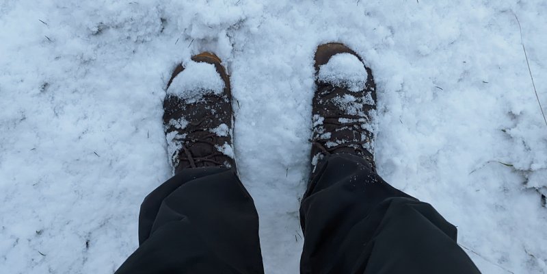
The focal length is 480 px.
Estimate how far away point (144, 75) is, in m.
0.81
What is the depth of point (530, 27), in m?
0.83
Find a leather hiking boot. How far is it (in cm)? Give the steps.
Location: (342, 105)
Edge pixels: (338, 43), (344, 153)
Apparent size = sqrt((344 - 338)^2 + (153 - 43)^2) = 110 px
Actual size: about 18.5 cm
Distance from the camera = focal length * actual size / apparent size = 480 * 18.5 / 110 = 80.7 cm
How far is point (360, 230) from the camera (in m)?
0.60
